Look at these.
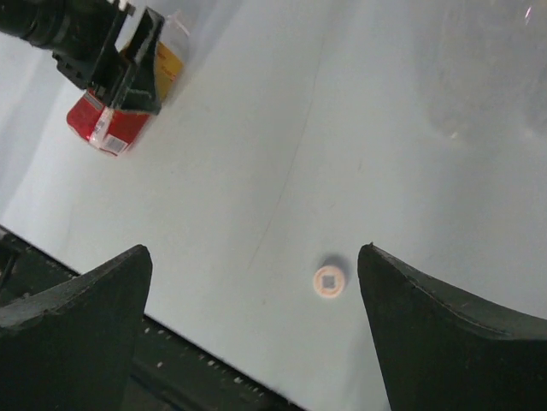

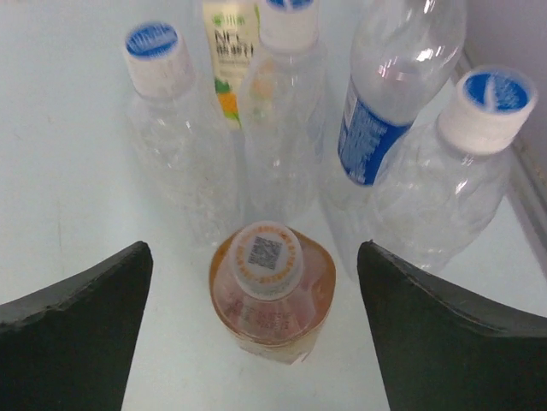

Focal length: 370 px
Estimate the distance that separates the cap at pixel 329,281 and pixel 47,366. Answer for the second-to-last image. Somewhere around 29.1 cm.
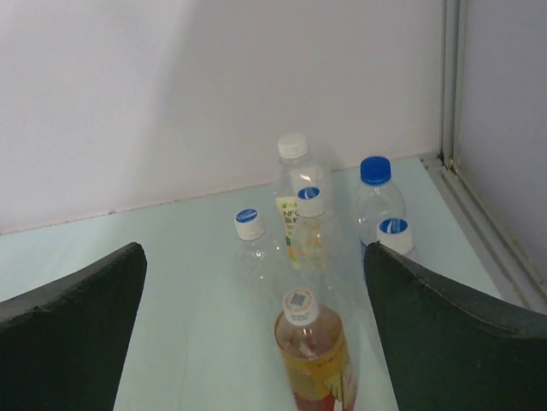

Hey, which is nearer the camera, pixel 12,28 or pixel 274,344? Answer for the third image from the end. The nearer one is pixel 12,28.
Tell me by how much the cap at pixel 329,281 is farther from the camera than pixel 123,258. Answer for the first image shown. Roughly 22.4 cm farther from the camera.
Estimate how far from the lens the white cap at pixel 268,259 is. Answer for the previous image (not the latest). That's 15.7 cm.
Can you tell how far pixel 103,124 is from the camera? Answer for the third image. It's about 79.6 cm away.
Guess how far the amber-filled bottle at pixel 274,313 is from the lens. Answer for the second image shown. Approximately 16.6 cm.
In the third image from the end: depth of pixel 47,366 It's roughly 7.4 cm from the lens.
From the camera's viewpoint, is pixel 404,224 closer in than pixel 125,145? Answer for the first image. Yes
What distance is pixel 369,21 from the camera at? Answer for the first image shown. Its depth is about 38.5 cm.
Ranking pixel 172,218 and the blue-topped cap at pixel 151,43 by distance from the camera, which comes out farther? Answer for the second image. Pixel 172,218, it's more distant.
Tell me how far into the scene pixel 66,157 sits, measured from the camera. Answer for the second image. The camera is 39.1 cm from pixel 66,157.
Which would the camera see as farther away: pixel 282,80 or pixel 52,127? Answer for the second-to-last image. Pixel 52,127 is more distant.
